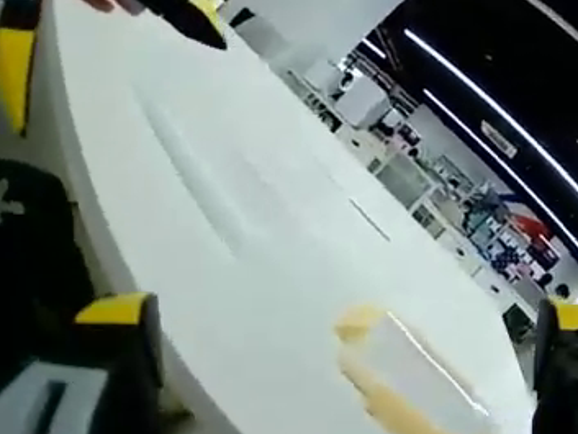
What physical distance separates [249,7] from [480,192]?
3.606 m

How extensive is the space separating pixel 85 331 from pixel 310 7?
3.371 metres

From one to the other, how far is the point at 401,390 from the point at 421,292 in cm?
31.2

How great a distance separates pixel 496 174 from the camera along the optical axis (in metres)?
3.927

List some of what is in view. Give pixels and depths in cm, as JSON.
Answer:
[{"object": "table", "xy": [215, 164], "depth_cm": 35.7}, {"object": "box", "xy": [418, 395], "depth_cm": 28.0}]

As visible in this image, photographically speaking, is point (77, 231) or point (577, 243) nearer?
point (77, 231)

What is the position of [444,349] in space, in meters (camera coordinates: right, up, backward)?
(0.201, -0.191, -0.414)

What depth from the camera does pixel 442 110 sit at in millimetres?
4003

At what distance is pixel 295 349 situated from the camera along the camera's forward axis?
23.1 cm

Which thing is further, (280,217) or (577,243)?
(577,243)

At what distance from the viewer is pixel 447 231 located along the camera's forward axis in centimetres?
243.2

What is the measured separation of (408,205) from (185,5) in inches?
96.16

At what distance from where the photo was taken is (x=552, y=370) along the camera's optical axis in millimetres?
66

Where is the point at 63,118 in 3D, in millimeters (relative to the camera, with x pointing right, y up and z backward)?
(-179, 64, -219)

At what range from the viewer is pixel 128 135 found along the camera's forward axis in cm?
26.5

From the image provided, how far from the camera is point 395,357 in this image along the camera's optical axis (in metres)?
0.313

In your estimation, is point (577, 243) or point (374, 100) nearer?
point (374, 100)

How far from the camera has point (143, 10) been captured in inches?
8.04
